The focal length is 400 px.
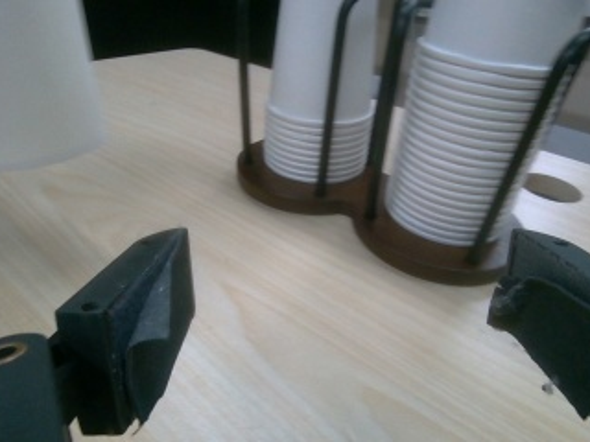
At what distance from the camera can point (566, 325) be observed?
2.76 inches

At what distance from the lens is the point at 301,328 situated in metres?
0.187

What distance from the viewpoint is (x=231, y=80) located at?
1.624 ft

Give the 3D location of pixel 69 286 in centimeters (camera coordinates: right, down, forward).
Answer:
(-11.1, 3.2, 20.0)

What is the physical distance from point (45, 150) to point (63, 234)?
0.061 meters

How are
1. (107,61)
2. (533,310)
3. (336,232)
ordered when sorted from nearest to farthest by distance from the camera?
(533,310) < (336,232) < (107,61)

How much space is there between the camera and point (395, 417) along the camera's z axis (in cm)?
15.3

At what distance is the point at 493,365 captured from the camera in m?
0.174

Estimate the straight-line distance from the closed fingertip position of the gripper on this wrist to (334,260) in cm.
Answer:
11.6

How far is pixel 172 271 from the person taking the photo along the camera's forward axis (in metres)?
0.085

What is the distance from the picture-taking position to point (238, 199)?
0.900 ft

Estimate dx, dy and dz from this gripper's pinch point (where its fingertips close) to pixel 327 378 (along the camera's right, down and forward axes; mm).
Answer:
(0, 59, 54)

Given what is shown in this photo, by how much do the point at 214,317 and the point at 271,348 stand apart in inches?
1.26

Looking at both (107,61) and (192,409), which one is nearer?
(192,409)

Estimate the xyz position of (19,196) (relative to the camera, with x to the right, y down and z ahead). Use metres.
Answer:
(-0.177, -0.016, 0.263)

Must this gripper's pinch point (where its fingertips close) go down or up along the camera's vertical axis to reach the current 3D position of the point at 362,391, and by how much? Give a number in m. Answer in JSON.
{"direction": "down", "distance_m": 0.063}

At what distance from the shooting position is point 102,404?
6.5cm

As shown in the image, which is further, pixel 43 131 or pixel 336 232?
pixel 336 232

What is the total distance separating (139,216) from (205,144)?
11.0 centimetres

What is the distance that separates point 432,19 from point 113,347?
19.7cm

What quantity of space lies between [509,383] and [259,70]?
1.579ft

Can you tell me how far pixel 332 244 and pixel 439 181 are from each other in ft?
0.233

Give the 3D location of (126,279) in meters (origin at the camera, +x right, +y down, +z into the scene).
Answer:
(-0.030, 0.010, 0.073)

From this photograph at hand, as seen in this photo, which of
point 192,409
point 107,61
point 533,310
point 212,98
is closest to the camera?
point 533,310

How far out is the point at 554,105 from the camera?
187 millimetres

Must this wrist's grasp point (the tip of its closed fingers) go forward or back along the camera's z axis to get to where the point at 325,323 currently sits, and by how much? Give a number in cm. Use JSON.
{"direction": "forward", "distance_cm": 7.8}

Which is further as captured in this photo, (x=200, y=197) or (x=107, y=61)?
(x=107, y=61)
